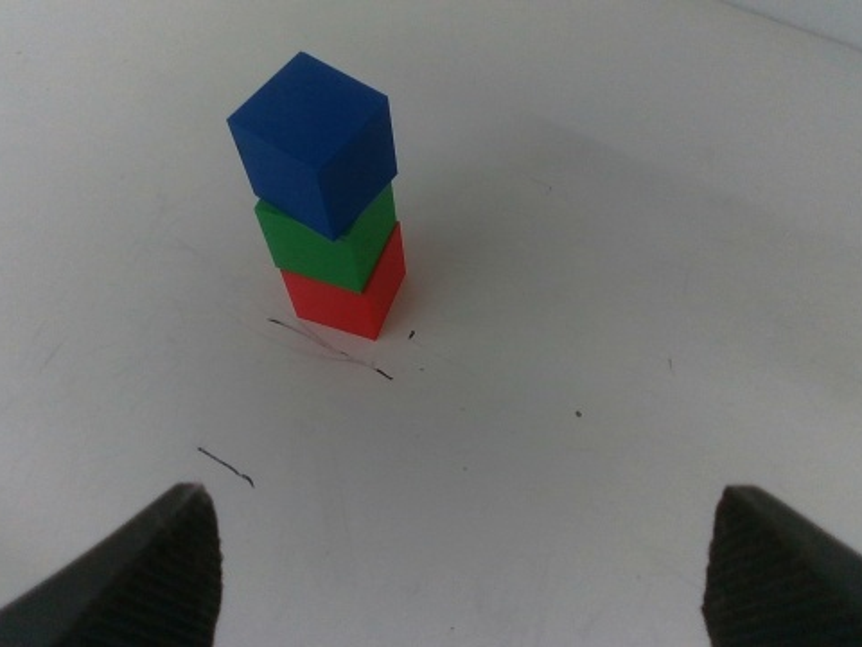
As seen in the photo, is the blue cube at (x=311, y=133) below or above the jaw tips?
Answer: Above.
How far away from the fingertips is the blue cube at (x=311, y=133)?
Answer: 26 cm.
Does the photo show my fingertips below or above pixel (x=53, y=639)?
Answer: Above.
